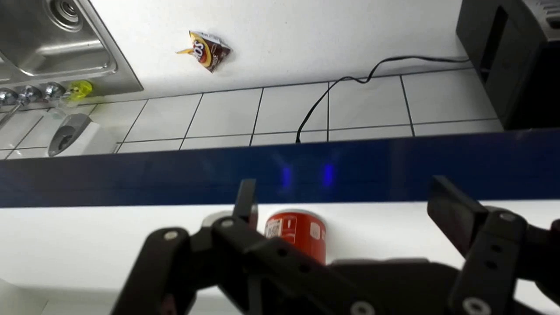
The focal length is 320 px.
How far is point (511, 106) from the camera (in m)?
0.540
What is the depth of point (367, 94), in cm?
87.8
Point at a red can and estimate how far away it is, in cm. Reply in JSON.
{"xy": [298, 225], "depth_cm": 27.4}
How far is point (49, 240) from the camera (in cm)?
39.0
